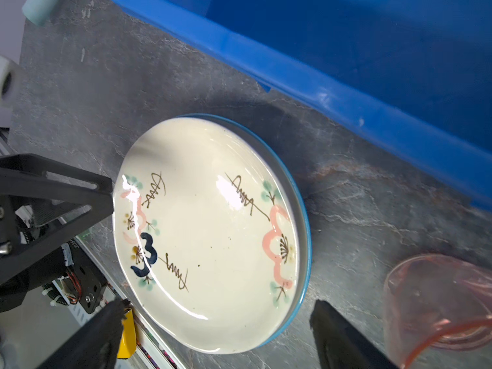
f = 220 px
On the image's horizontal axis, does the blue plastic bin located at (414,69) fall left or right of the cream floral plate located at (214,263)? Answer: Right.
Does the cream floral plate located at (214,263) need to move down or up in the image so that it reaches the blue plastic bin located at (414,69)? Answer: Up.
